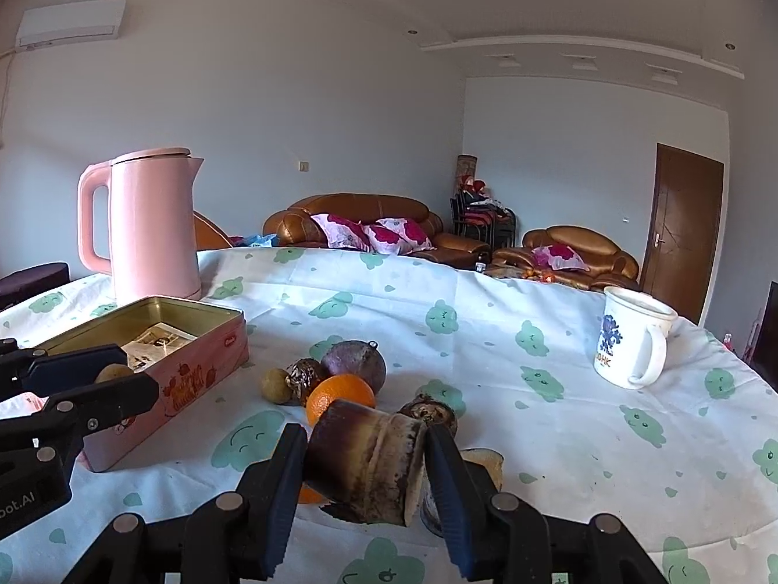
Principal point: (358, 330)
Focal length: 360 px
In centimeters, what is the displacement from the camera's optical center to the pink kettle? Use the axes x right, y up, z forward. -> (-28.0, 16.6, 38.9)
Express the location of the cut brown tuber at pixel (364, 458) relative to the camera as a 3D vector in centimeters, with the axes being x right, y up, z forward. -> (0.0, -3.5, 10.1)
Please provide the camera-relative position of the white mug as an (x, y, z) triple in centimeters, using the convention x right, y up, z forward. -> (28.5, 2.0, 29.4)
